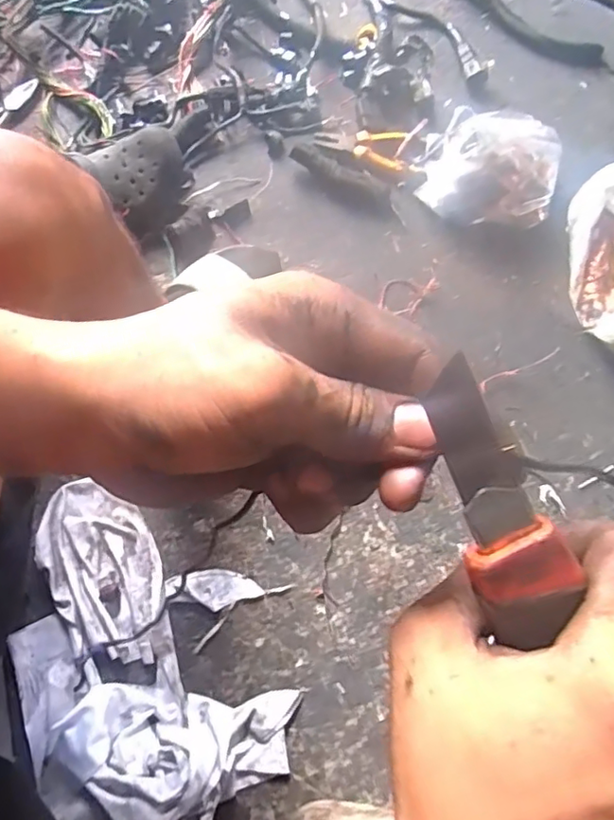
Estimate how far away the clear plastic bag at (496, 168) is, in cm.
80.0
